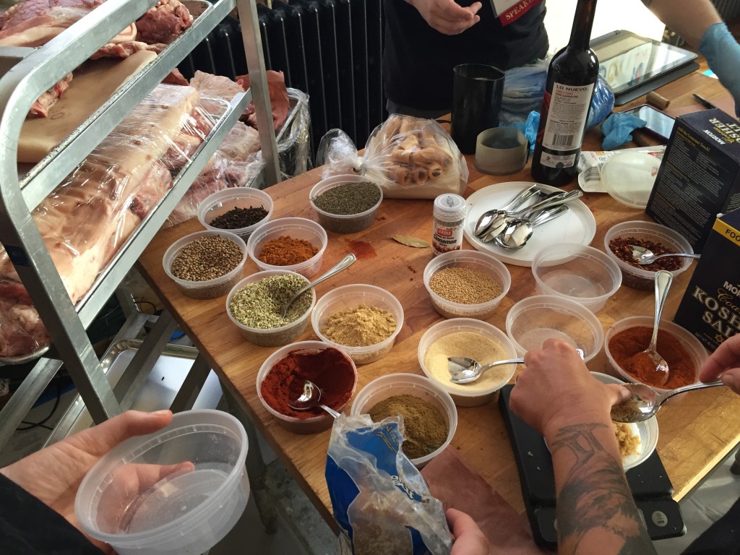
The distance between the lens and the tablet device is 136.5cm.
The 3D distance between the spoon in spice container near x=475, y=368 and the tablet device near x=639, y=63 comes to 87.5cm.
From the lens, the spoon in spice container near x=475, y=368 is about 82.9cm away.
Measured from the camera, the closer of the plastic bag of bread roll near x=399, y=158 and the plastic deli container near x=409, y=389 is the plastic deli container.
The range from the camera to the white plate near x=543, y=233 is 103.4cm.
